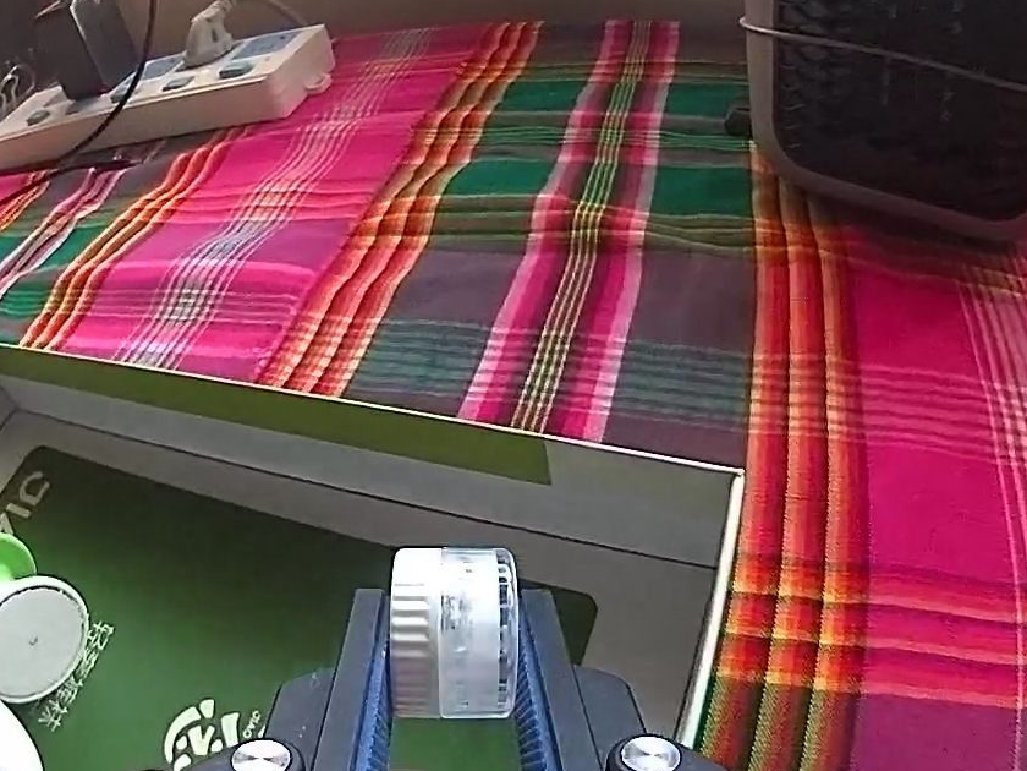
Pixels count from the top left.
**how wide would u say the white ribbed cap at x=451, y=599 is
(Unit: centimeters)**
1.9 cm, roughly.

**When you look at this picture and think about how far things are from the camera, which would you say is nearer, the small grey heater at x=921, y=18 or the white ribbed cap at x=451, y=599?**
That's the white ribbed cap.

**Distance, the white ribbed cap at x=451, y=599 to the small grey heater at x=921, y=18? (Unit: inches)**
About 8.1 in apart.

